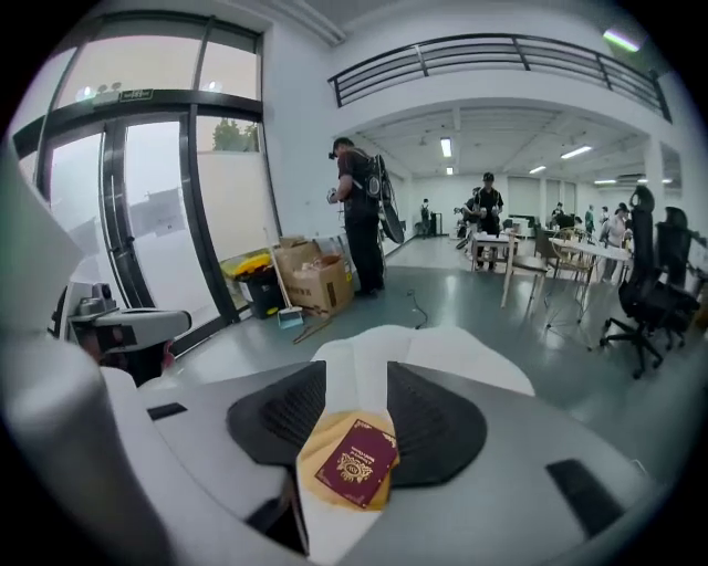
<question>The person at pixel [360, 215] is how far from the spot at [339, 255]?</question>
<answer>approximately 0.47 m</answer>
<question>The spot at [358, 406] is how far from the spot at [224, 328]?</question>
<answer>approximately 1.88 m</answer>
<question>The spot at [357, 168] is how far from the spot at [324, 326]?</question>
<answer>approximately 1.57 m</answer>
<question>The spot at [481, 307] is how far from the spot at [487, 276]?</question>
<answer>approximately 0.95 m</answer>
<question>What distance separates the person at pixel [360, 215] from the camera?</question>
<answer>approximately 1.61 m</answer>
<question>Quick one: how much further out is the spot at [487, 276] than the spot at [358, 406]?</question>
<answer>approximately 1.43 m</answer>
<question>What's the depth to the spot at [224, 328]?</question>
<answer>approximately 1.62 m</answer>
